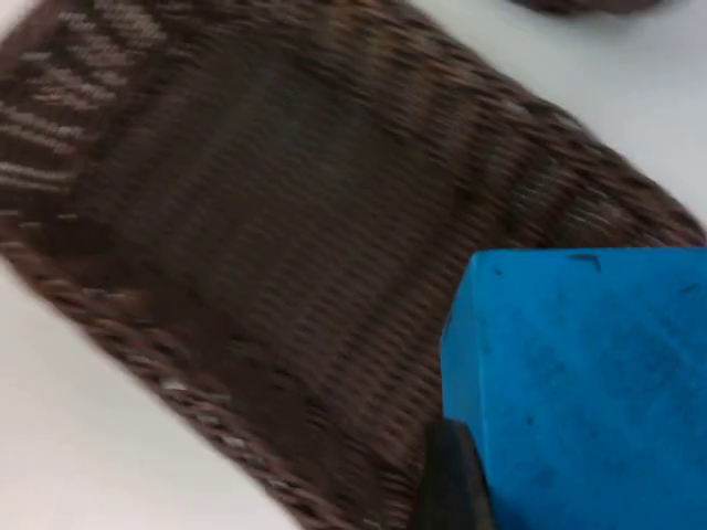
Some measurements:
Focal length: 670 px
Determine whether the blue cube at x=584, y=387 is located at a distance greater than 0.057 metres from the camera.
Yes
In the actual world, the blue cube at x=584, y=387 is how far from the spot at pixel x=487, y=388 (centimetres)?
Just about 1.4 centimetres.
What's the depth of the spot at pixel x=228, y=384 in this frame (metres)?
About 0.270 metres from the camera.
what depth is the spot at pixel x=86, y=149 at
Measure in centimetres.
I'd estimate 31.4 centimetres.
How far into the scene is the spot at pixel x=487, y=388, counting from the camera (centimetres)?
Somewhere near 10.0 centimetres.
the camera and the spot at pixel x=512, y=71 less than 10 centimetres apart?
No
